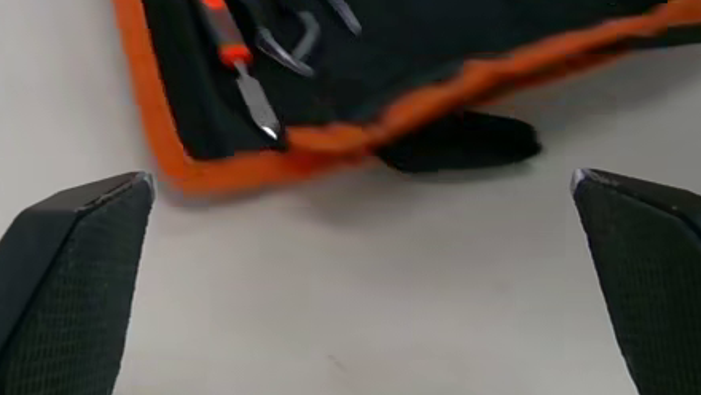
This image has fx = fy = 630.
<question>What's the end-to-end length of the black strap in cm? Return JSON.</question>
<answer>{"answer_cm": 4.5}</answer>
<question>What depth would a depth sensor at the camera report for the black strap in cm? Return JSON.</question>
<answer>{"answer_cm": 18.1}</answer>
